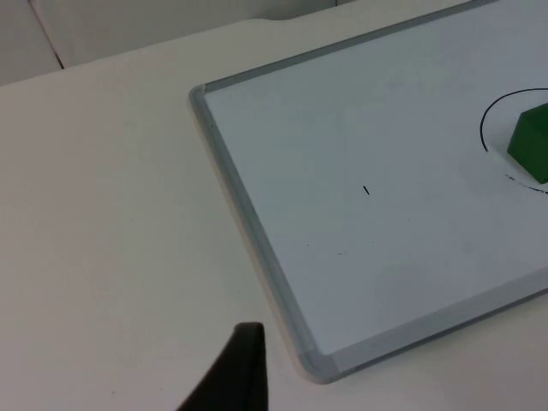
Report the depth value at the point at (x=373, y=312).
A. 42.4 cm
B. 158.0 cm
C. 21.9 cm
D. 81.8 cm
A
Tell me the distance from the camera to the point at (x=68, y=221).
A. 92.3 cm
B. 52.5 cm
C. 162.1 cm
B
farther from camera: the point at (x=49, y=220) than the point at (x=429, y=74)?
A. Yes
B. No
B
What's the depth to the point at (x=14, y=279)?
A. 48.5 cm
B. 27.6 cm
A
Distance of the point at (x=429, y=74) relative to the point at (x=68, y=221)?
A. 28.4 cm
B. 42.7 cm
B
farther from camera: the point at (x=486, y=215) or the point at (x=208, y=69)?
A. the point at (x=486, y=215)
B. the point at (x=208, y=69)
B
